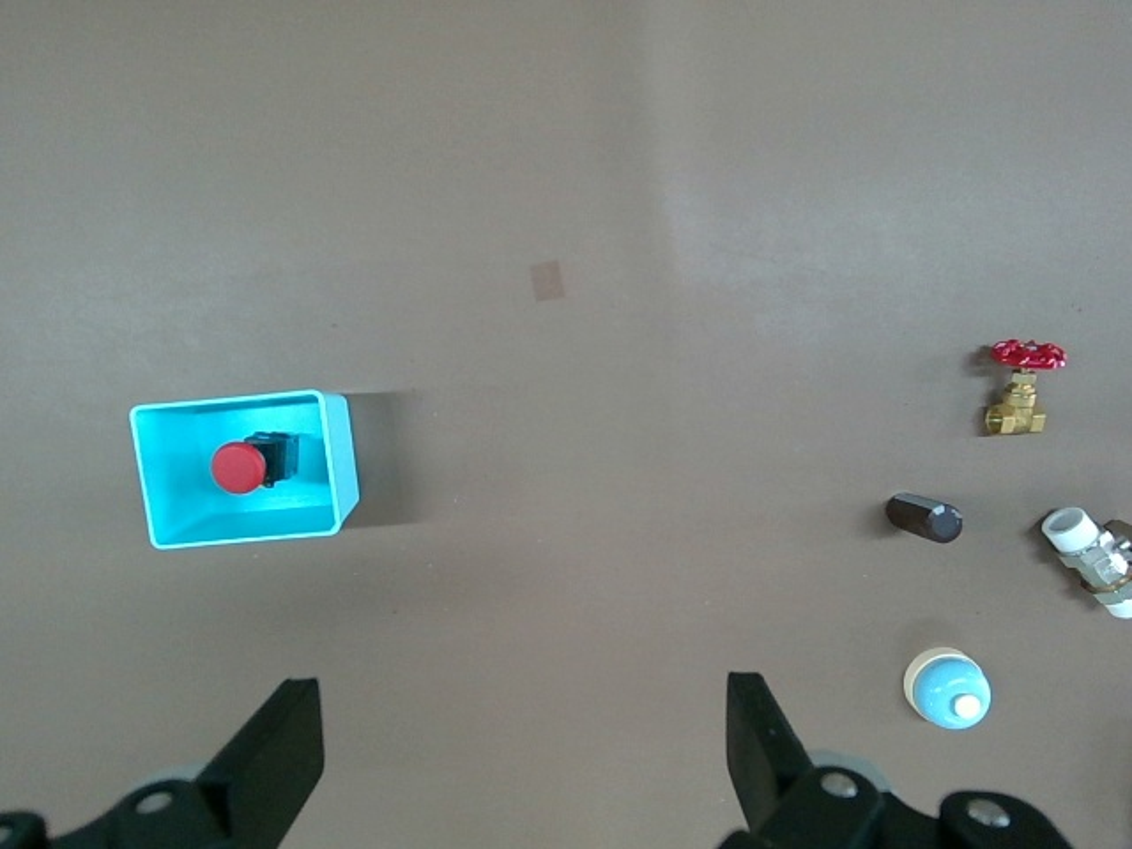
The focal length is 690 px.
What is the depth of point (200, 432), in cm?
56.3
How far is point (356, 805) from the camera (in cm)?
60.9
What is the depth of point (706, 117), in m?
0.531
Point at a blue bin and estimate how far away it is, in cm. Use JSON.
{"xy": [179, 434], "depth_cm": 54.2}
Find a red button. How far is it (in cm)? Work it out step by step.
Location: (237, 460)
Edges: (211, 468), (266, 468)
Apparent span = 266 - 211 = 55 px
Physical span: about 4.0 cm
Distance = focal length * physical span / apparent span = 690 * 4.0 / 55 = 50.2 cm
